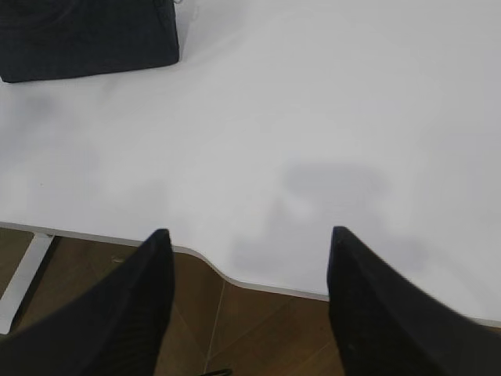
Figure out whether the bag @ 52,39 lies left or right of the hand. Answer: left
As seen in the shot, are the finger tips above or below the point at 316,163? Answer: below
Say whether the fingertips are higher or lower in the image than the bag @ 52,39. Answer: lower
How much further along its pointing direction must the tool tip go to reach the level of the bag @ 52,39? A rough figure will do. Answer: 39 cm
